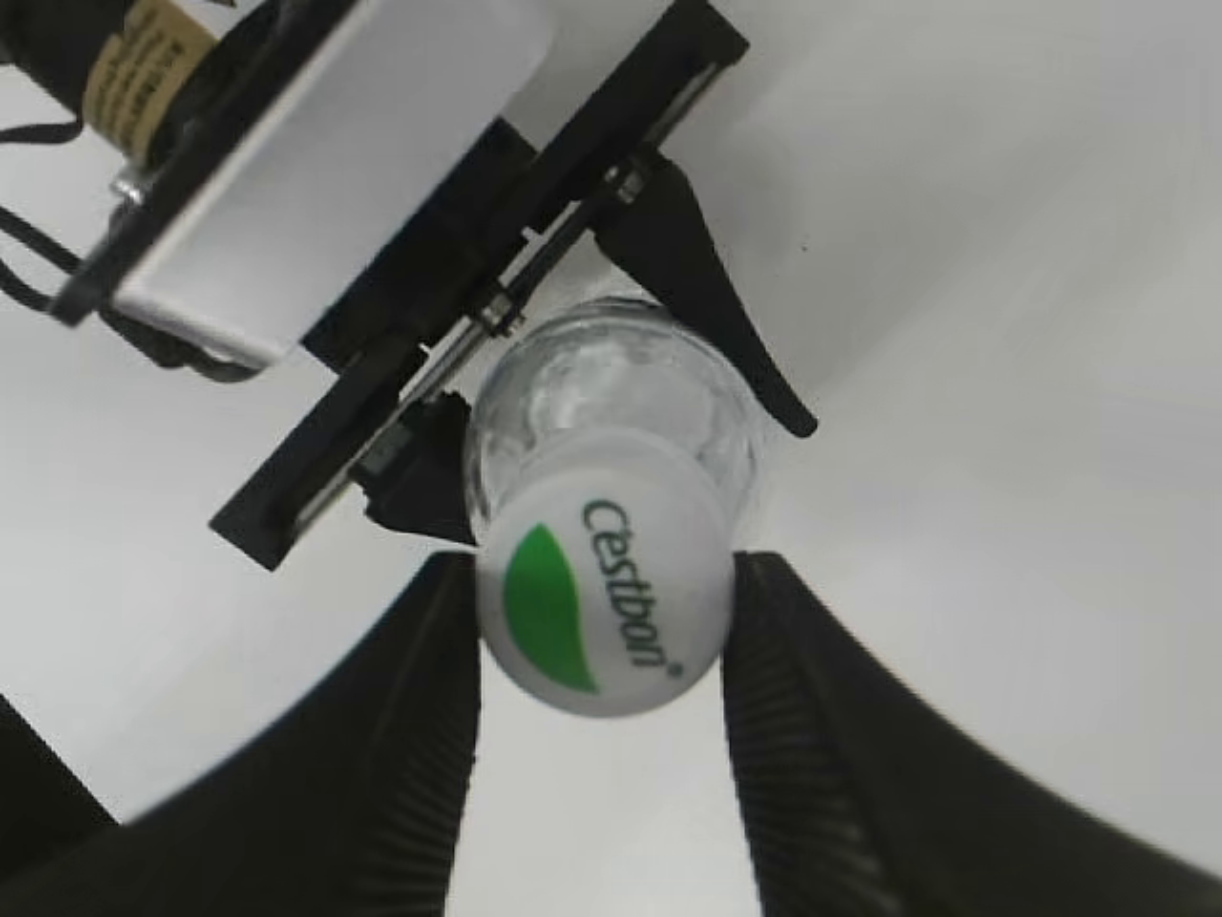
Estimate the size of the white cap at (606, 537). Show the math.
Physical size ≈ 3.3 cm
Opposite edges: (606, 432), (606, 715)
Size in the image = 715 − 432 = 283 px
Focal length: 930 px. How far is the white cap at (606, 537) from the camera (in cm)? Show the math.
Distance = focal length × physical size / size in the image = 930 × 3.3 / 283 = 10.8 cm
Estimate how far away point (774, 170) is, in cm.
27.0
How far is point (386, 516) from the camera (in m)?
0.205
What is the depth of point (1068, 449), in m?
0.272
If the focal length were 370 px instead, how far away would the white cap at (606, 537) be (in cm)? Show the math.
Distance = focal length × physical size / size in the image = 370 × 3.3 / 283 = 4.3 cm
